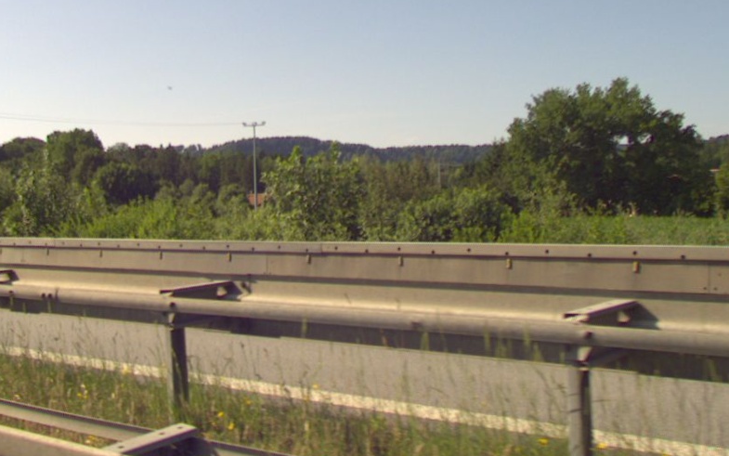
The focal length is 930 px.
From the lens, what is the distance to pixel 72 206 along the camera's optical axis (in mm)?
27494

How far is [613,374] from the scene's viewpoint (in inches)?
138

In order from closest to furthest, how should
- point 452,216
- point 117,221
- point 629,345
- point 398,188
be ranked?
point 629,345, point 452,216, point 398,188, point 117,221

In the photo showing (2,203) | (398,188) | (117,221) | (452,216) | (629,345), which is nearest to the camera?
(629,345)

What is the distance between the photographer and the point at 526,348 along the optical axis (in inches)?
151

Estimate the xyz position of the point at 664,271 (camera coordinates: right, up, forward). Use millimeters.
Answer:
(3215, -453, 10782)

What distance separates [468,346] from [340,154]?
57.1 ft

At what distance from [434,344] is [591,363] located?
2.22 ft

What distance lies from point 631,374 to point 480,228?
15.8m

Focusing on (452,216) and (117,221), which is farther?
(117,221)

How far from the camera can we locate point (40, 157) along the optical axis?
2724cm

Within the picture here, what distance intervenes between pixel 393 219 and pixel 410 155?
65.0 inches

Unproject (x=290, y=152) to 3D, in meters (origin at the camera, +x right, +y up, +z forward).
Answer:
(-1.73, 1.68, 21.23)

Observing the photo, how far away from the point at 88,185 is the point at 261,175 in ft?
39.6

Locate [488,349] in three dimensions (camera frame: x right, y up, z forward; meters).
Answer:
(0.50, -0.49, 3.99)

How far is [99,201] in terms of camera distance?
31961 millimetres

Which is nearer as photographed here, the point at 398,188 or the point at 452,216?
the point at 452,216

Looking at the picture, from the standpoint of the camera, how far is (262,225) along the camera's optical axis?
21.6 metres

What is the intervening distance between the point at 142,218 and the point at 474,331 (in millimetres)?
22744

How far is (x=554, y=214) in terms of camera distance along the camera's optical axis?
66.1ft

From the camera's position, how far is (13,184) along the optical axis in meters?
26.9

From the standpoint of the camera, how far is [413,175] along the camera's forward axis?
2119 cm

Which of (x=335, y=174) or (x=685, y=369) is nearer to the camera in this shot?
(x=685, y=369)
